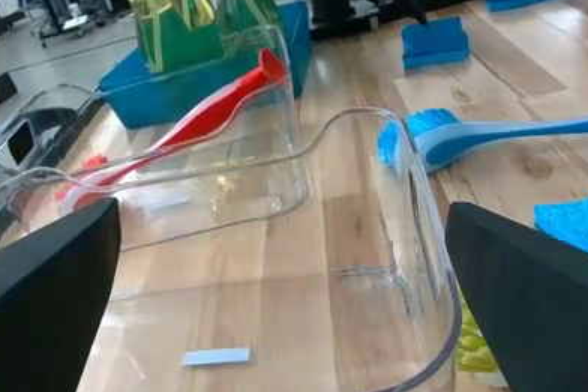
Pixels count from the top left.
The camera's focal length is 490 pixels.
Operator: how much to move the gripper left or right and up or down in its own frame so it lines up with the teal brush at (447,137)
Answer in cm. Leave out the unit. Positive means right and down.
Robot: 14.0, 6.7
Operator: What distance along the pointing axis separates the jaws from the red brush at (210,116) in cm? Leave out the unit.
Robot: 25.2
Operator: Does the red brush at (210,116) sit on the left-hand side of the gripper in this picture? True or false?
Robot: True
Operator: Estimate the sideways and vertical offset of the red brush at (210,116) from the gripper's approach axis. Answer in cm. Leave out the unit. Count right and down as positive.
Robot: -4.0, 5.0
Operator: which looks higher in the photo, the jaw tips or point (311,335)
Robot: The jaw tips
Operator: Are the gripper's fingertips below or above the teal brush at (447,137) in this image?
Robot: Below
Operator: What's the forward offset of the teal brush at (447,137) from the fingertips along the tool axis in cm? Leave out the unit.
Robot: 25.4
